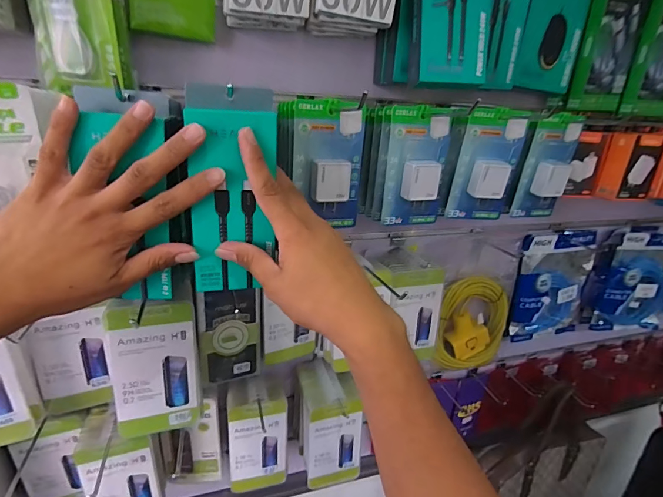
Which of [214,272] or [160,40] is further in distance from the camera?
[160,40]

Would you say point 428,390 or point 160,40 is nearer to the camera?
point 428,390

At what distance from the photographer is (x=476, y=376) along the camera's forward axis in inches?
31.66

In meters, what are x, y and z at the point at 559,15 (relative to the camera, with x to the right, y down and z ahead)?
(0.300, -0.307, 0.506)

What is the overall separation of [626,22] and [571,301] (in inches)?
19.13

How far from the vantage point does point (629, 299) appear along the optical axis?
78.4cm

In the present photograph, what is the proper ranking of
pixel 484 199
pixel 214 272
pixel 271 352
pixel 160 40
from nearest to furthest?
1. pixel 214 272
2. pixel 160 40
3. pixel 484 199
4. pixel 271 352

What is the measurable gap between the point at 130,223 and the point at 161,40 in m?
0.264

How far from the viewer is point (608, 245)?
0.757m

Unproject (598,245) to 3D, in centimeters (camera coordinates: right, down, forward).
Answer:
(51.8, -0.6, 74.8)

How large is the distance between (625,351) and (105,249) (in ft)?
3.526

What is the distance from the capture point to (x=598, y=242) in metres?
0.748

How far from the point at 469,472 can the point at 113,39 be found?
484 millimetres

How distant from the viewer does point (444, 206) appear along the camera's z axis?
53.1 centimetres

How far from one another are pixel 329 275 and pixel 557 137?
420 millimetres

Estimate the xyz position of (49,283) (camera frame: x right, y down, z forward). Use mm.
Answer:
(-195, 24, 261)

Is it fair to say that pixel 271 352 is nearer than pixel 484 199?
No

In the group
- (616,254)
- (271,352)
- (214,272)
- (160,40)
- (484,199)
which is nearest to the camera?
(214,272)

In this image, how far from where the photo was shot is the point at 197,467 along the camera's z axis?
1.985 ft

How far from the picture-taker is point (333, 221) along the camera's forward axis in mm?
474

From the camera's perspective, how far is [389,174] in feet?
1.558

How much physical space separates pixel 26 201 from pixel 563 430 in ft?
3.154

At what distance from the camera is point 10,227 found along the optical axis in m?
0.260
